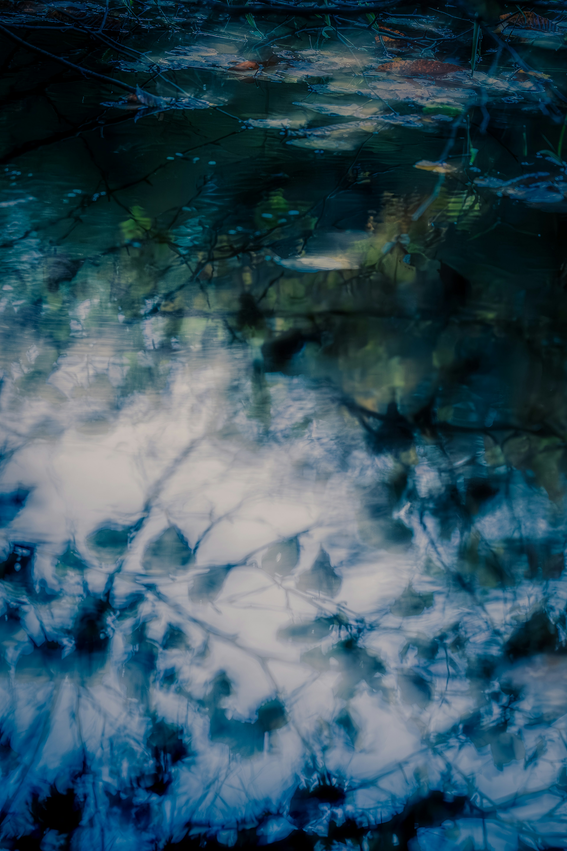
Prompt: Camera distance of the dead leaf fragment near (420, 67) (millimetres)?
Response: Close to 569 millimeters.

